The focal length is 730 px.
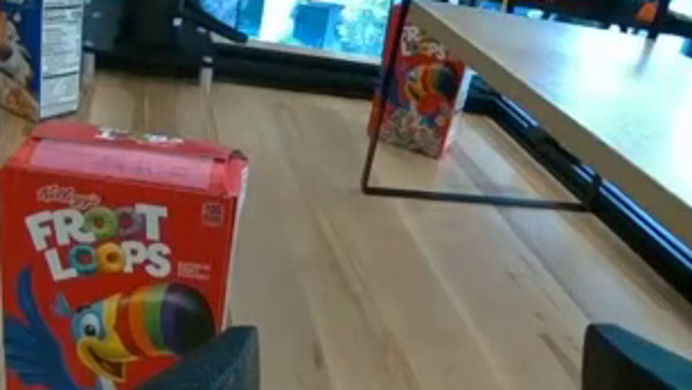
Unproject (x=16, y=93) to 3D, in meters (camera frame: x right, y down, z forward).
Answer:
(-0.247, -0.076, 0.555)

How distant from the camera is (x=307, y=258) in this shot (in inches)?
17.87

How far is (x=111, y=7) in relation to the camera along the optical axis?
783 millimetres

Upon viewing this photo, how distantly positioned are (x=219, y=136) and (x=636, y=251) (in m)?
0.346

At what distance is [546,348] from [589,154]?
0.163 meters

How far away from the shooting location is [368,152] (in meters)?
0.582

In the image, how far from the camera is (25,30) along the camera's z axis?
53.2cm

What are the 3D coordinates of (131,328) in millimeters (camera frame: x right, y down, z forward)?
(-72, 45, 246)

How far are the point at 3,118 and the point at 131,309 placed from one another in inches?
14.59

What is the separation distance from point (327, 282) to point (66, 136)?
0.724 ft

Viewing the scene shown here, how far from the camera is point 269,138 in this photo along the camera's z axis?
624 mm

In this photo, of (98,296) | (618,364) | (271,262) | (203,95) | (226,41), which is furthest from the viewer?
(226,41)

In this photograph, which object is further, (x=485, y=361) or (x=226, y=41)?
(x=226, y=41)

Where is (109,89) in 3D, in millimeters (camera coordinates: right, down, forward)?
(-208, -93, 651)

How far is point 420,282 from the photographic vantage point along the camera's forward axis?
0.452 m

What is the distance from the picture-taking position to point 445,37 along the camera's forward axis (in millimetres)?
436

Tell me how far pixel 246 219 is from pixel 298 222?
0.119 feet

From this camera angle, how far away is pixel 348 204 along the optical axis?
1.765ft

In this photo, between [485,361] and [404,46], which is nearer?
[485,361]

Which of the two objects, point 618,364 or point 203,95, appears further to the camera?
point 203,95

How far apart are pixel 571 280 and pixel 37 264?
0.366m

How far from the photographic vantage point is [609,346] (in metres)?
0.095

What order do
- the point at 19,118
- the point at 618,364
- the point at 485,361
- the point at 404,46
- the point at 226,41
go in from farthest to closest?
the point at 226,41 > the point at 404,46 > the point at 19,118 > the point at 485,361 > the point at 618,364
